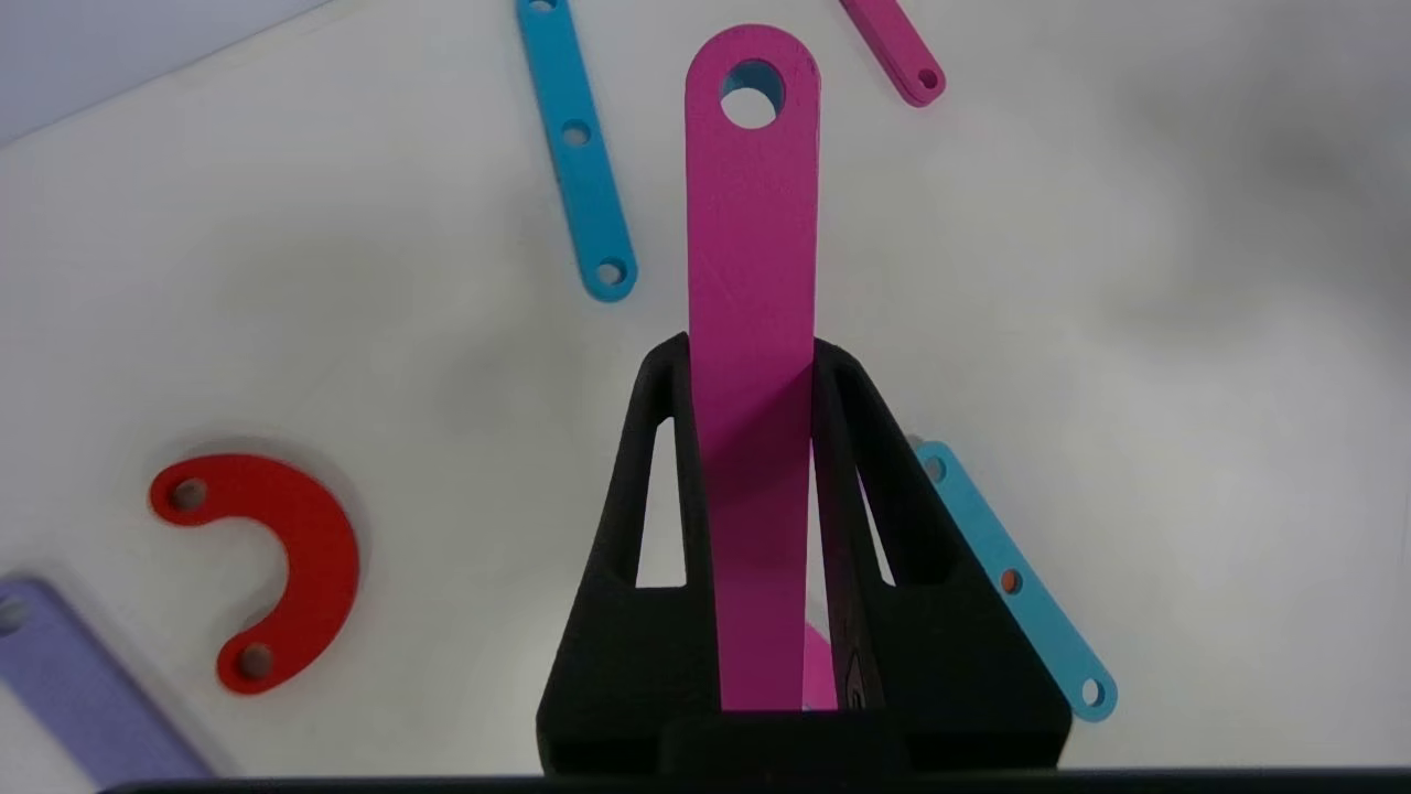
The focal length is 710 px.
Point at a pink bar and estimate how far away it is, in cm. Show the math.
Location: (752, 276)
Endpoints: (690, 369), (811, 366)
Apparent size = sqrt((811 - 690)^2 + (369 - 366)^2) = 121 px
True size ≈ 1.9 cm
Distance = focal length * true size / apparent size = 710 * 1.9 / 121 = 11.1 cm
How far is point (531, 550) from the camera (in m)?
0.224
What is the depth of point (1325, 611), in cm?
30.1
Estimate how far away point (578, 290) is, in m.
0.244
